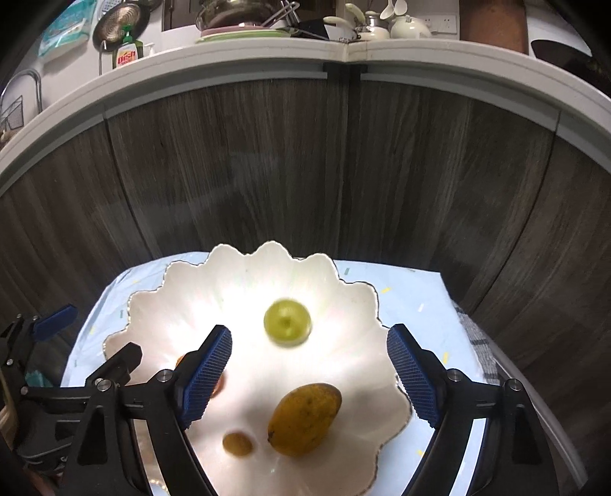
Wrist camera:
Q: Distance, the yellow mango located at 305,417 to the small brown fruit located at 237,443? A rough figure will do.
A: 3 inches
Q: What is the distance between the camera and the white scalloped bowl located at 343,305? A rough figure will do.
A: 9 inches
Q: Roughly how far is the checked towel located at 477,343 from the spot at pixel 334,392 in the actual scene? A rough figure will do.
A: 8 inches
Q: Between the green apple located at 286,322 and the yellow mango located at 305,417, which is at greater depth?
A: the green apple
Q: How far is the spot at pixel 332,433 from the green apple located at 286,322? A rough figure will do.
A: 5 inches
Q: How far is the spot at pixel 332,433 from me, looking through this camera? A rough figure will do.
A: 6 inches
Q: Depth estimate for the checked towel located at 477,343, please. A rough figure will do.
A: 9 inches
